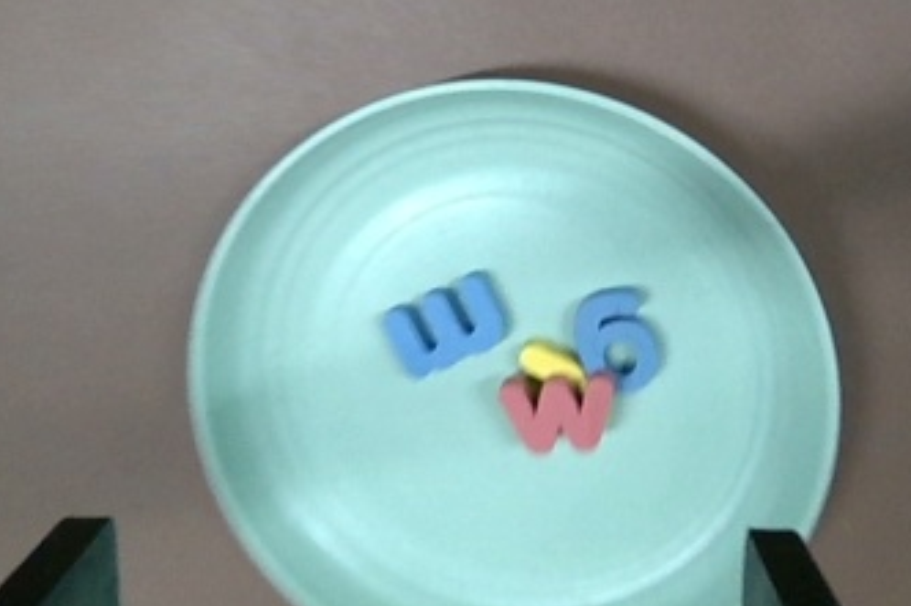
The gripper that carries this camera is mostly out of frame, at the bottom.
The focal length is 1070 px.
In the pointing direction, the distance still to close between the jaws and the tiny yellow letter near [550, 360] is 17.1 cm.
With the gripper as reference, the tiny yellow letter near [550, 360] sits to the right.
